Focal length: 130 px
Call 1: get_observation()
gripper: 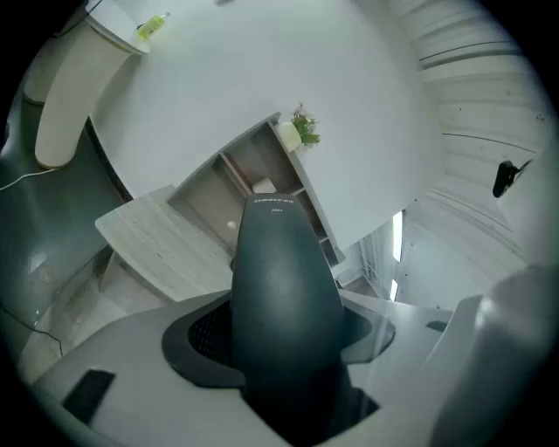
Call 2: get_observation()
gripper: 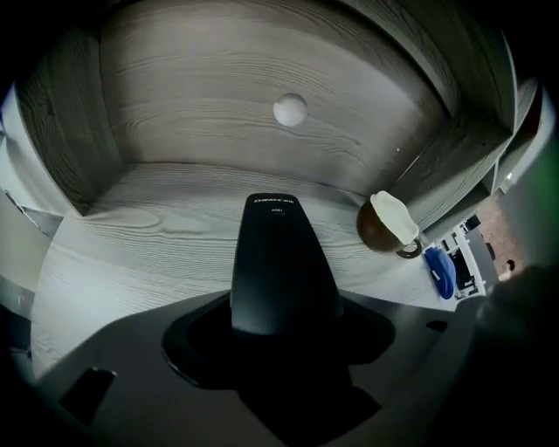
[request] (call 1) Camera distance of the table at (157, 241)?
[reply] It's roughly 363 millimetres from the lens.
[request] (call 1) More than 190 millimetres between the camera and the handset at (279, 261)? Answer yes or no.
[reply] No.
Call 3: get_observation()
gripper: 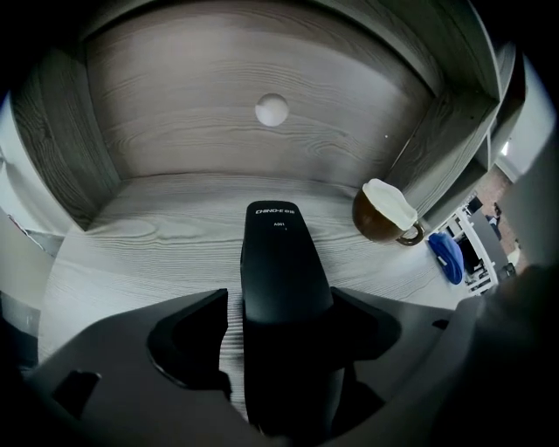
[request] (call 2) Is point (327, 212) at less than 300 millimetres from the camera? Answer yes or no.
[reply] Yes.
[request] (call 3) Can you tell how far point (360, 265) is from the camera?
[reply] Depth: 152 millimetres.
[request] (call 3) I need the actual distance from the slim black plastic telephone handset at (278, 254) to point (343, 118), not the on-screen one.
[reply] approx 231 millimetres
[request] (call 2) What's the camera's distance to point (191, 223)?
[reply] Estimated at 134 millimetres.
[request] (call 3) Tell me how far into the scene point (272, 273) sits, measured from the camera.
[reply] Roughly 97 millimetres.
